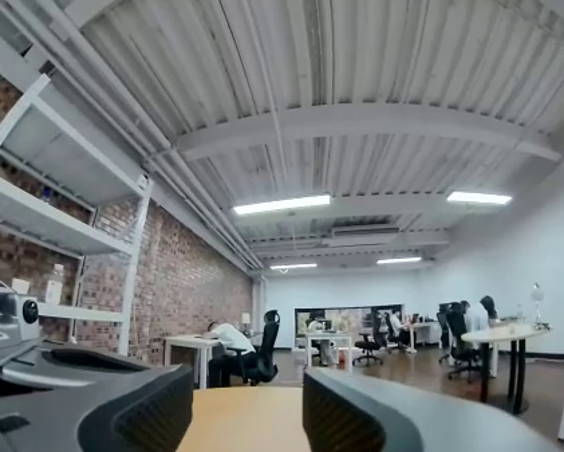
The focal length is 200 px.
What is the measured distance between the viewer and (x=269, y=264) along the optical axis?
16.278ft

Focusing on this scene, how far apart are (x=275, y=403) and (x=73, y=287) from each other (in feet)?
5.098

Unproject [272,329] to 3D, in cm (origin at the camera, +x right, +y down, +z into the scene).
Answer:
(-7.8, 110.9, 199.8)

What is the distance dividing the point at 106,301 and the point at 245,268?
3786 millimetres

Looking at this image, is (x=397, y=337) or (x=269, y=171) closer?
(x=269, y=171)

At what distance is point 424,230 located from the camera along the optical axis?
4.234 meters

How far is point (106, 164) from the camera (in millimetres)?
857

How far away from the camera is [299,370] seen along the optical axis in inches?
124.38

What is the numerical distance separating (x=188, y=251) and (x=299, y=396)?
250.2cm

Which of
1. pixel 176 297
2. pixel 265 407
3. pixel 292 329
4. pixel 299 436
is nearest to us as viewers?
pixel 299 436

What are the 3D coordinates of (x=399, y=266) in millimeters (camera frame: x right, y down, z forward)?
(2880, 878, 4616)

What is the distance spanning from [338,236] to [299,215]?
106.4 cm

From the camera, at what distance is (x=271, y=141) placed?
6.169ft

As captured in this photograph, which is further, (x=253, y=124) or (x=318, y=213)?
(x=318, y=213)

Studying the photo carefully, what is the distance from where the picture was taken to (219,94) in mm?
1635

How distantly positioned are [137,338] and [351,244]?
404.0 cm

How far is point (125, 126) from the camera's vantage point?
1.389 m

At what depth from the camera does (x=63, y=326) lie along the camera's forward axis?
780 mm

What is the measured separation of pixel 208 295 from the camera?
3.028 meters

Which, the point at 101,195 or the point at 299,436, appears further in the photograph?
the point at 101,195

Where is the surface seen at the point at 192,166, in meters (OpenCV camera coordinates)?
(-1.103, -0.777, 2.397)

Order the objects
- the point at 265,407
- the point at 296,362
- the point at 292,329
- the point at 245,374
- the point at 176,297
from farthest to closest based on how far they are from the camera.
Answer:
the point at 292,329 → the point at 296,362 → the point at 176,297 → the point at 245,374 → the point at 265,407

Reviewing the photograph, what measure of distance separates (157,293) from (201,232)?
1.344 metres
